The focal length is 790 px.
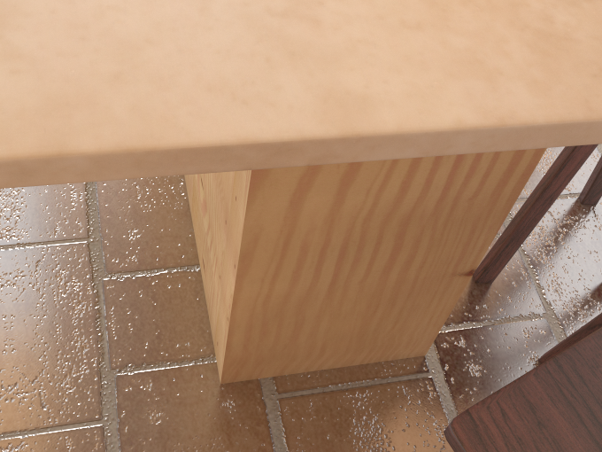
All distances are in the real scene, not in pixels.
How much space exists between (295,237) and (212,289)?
0.49m

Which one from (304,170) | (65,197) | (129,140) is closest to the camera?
(129,140)

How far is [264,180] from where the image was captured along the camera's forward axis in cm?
130

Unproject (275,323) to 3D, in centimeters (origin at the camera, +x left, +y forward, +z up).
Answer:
(6, 171, -21)

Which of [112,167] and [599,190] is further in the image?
[599,190]

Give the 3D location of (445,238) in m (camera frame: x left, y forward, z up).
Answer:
(-0.29, 1.58, -0.03)

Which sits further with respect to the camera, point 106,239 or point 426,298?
point 106,239

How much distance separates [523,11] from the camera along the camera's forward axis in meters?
0.86

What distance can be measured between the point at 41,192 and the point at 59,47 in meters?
1.52

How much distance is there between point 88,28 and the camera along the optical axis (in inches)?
29.4

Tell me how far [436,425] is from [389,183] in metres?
0.80

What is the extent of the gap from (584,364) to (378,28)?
0.57 meters

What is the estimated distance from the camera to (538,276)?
2.24 metres

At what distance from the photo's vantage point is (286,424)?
1869mm

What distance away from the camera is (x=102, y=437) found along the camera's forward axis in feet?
5.86

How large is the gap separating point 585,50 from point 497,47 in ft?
0.33

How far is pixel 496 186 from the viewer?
147cm

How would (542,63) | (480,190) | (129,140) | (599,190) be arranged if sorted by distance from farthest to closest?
(599,190) > (480,190) > (542,63) > (129,140)

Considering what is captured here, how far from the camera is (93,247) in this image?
6.84 feet

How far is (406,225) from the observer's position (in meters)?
1.51

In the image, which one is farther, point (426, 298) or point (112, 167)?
point (426, 298)

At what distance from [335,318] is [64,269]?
0.75 metres

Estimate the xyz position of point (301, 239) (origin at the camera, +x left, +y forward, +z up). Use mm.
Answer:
(-1, 1470, -26)
